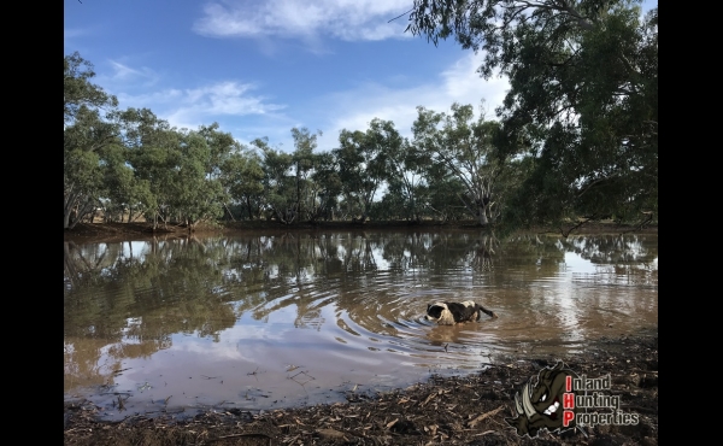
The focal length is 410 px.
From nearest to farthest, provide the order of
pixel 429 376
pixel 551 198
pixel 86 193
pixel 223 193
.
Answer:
pixel 429 376, pixel 551 198, pixel 86 193, pixel 223 193

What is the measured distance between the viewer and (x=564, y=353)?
17.4 ft

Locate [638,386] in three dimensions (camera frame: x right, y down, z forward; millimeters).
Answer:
(2443, 1442, 3613)

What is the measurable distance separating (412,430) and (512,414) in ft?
2.66

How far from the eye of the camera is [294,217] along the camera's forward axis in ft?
156

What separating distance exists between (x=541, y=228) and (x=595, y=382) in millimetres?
4028

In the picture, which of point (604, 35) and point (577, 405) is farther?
point (604, 35)

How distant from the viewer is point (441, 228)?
4481cm

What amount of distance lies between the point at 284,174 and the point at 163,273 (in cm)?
3412

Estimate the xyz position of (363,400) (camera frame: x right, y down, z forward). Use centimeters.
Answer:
(2, 171, 393)

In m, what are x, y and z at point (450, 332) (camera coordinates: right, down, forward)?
(1.40, 1.73, 6.47)

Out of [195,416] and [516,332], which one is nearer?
[195,416]

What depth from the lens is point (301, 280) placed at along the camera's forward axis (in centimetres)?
1198

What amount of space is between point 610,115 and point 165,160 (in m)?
33.6

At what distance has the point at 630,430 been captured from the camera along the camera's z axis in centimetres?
274

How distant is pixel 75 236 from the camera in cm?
3130

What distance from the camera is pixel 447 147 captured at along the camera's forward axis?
3831 centimetres

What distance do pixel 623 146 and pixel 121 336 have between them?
304 inches

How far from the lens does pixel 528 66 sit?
281 inches

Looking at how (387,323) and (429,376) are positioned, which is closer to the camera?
(429,376)

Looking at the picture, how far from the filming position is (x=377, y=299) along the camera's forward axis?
29.6 feet

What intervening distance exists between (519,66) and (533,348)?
494cm

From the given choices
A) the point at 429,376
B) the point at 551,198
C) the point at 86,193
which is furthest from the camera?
the point at 86,193
